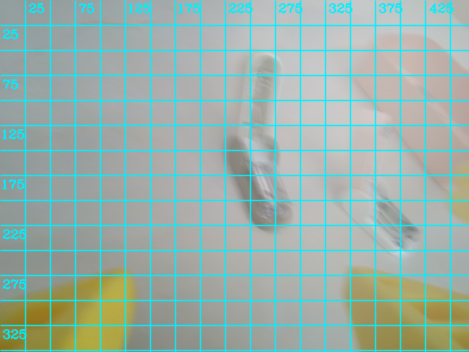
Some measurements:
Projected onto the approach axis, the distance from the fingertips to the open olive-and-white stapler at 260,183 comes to 9.5cm.
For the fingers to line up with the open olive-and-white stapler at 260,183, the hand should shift 1.4cm to the right.
